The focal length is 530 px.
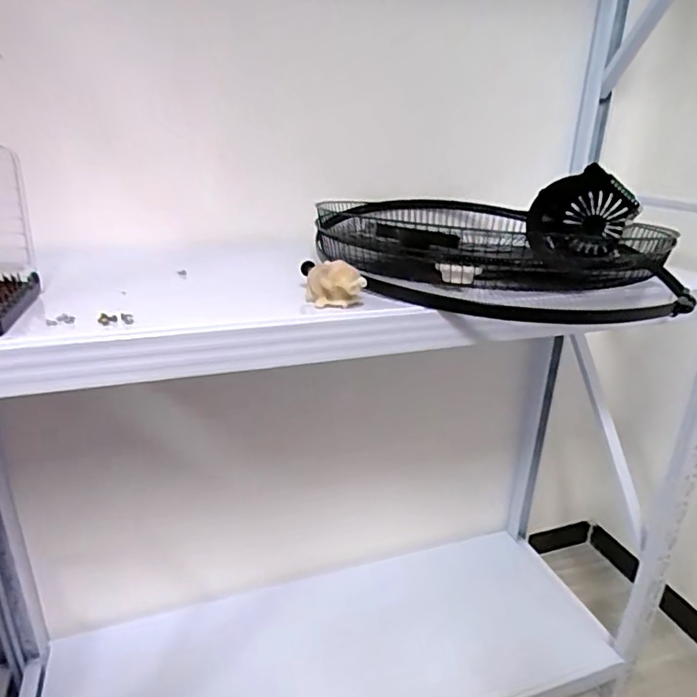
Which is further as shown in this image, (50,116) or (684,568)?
(684,568)

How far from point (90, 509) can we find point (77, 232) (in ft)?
2.270

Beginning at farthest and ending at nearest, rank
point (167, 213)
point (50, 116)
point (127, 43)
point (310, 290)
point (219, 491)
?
point (167, 213) > point (219, 491) > point (50, 116) > point (127, 43) > point (310, 290)

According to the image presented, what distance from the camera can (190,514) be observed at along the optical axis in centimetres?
112.3

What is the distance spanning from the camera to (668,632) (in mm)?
1295

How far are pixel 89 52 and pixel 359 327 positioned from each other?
1.855ft

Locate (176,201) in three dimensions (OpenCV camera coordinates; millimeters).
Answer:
(-382, -328, 1174)

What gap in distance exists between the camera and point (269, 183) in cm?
95.7

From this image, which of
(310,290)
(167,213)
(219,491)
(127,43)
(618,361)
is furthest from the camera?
(618,361)

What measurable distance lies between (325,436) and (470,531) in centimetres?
50.4

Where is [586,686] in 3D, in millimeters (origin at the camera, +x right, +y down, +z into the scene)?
(466, 661, 1033)

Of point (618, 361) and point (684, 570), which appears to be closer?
point (684, 570)

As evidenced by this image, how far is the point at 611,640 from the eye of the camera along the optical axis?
1103 mm

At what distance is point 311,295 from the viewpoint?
0.617 metres

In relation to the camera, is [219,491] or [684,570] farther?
[684,570]

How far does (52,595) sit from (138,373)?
789mm

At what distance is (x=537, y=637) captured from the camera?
1.113 metres

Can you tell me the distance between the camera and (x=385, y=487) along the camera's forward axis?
1276 mm

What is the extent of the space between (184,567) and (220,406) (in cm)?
39.9

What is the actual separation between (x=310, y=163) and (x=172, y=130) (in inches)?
10.20

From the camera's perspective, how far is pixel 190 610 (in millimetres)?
1140

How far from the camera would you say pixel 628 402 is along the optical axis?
1.672 m

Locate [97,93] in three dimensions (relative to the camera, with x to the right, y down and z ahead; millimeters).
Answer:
(-416, -423, 874)
